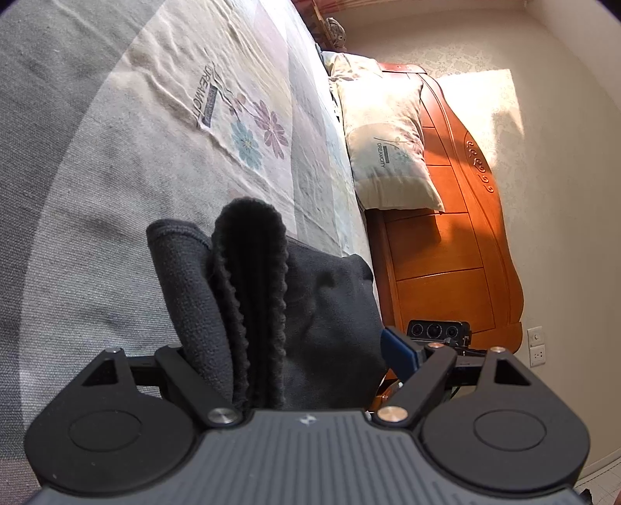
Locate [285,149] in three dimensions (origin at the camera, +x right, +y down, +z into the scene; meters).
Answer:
(-0.037, -0.194, 0.469)

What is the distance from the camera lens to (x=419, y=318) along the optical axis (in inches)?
40.63

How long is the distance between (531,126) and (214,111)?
1.79m

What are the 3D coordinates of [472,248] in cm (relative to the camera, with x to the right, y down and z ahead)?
(69.2, -6.1, 108.0)

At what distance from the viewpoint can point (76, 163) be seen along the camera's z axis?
0.12m

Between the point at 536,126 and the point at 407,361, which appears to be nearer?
the point at 407,361

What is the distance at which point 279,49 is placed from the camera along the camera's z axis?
539 mm

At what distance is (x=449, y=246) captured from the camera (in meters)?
1.09

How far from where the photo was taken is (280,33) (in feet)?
1.91

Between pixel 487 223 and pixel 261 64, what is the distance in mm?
1134

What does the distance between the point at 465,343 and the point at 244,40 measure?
22.65 inches

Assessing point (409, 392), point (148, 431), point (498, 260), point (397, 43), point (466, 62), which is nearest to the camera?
point (148, 431)

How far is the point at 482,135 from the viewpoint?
1.28 meters

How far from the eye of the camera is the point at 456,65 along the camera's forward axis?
1.44 m

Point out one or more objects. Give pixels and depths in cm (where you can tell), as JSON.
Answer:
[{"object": "orange wooden headboard", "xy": [446, 253], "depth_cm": 108.5}, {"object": "dark grey fleece garment", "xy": [318, 311]}, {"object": "pillow", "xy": [388, 144], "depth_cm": 102.5}]

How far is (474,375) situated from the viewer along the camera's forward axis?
8.6 cm

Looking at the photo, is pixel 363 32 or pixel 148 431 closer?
pixel 148 431

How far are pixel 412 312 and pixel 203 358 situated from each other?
1.07 metres
